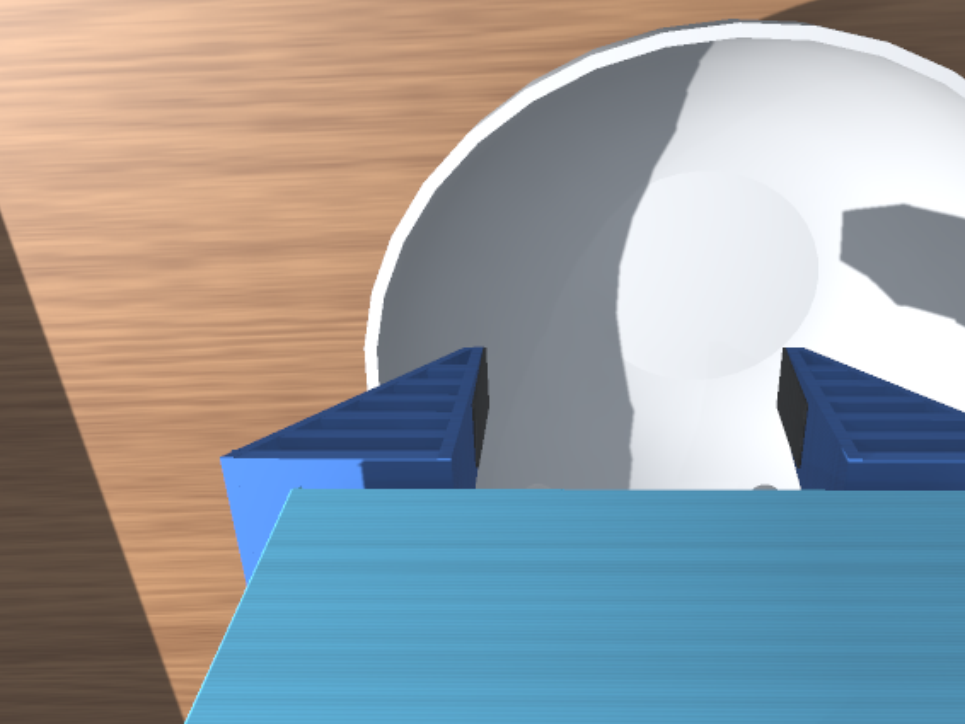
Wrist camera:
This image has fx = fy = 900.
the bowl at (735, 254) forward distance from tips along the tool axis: 9 centimetres
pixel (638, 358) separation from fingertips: 10 centimetres
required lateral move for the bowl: right
